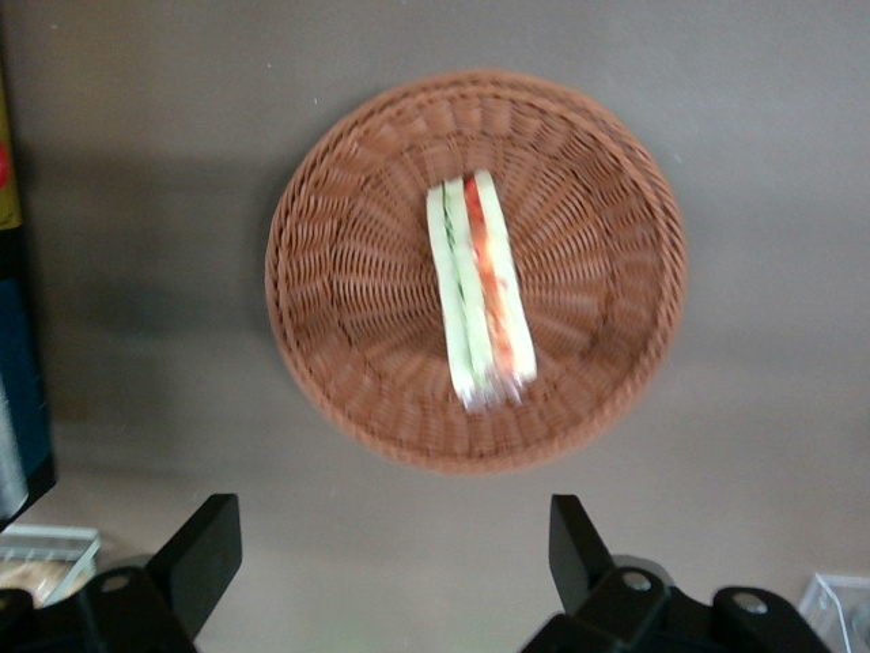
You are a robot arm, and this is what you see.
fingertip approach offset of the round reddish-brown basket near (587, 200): 24.3 cm
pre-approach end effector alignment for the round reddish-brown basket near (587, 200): right by 12.3 cm; up by 11.1 cm
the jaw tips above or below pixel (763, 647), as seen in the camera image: above
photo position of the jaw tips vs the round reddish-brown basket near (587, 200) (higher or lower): lower
